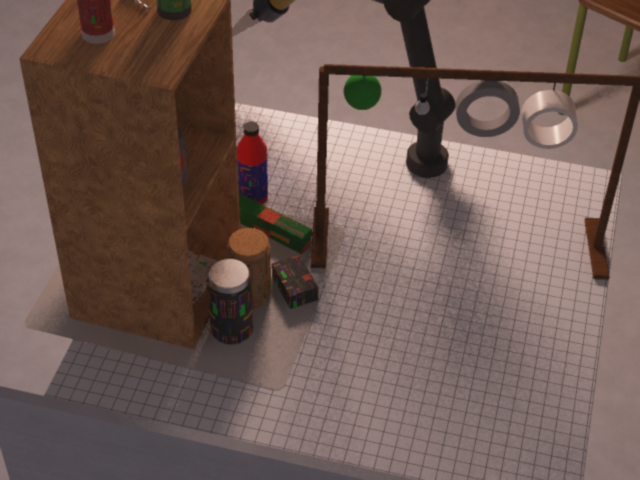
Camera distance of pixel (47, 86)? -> ~1.89 m.
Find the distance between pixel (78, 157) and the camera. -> ~1.98 m.
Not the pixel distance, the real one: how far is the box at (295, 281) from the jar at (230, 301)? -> ~0.19 m.
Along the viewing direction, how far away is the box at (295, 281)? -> ~2.32 m.
